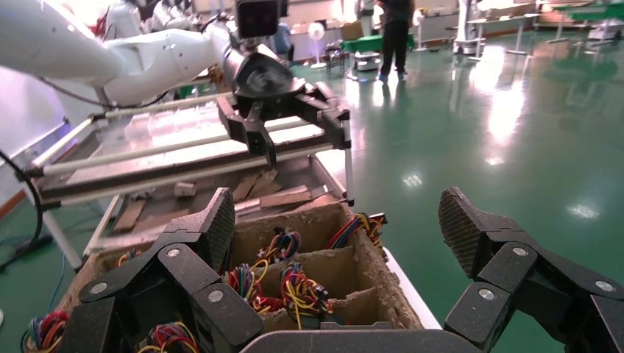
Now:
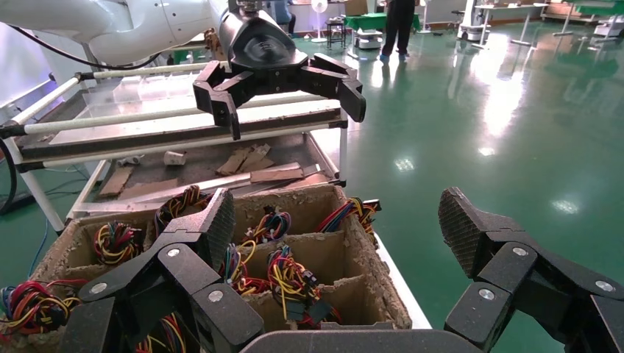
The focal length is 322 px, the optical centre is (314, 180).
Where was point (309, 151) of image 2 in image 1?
[315, 173]
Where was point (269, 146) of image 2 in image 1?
[277, 171]
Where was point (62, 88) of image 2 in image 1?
[76, 130]
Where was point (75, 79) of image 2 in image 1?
[89, 120]
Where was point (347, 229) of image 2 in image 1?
[356, 244]
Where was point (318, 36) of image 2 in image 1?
[317, 62]
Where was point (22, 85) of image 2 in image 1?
[38, 130]
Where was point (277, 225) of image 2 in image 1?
[287, 244]
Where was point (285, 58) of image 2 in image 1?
[284, 86]
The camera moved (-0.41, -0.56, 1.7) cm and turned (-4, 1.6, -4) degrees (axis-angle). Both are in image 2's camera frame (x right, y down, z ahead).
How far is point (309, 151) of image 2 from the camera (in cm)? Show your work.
Same point in image 1: (315, 173)
Lens distortion: small
With the camera's turn undone = (315, 173) rotated by (4, -1.6, 4) degrees = (307, 150)
Shift in x = 307 - 309 = -2 px, too small to triangulate
Estimated depth: about 156.4 cm
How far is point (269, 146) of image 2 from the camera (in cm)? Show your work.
Same point in image 1: (277, 171)
Lens distortion: small
With the camera's turn undone = (277, 171) rotated by (4, -1.6, 4) degrees = (269, 145)
Shift in y = 145 - 146 = -1 px, too small to triangulate
Estimated depth: about 160.0 cm
